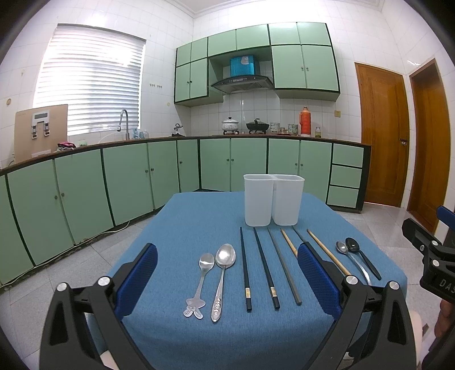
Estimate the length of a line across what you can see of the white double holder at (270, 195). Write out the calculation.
Real size ≈ 14.2 cm
Edge pixels: (244, 200), (301, 200)
Size in pixels = 301 - 244 = 57 px
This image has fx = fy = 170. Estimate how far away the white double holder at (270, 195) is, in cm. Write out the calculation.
Depth = focal length * real size / size in pixels = 170 * 14.2 / 57 = 42.4 cm
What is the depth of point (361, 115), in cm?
162.7
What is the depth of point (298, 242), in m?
0.348
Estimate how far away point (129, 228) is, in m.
1.411
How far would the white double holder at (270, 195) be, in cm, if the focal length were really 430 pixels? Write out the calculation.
Depth = focal length * real size / size in pixels = 430 * 14.2 / 57 = 107.1 cm
